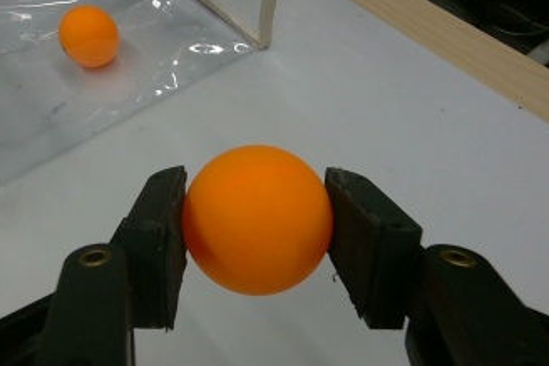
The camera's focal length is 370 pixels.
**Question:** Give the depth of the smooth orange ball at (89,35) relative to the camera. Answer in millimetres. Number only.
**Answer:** 241

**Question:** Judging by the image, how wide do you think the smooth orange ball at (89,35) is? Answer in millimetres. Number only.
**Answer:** 38

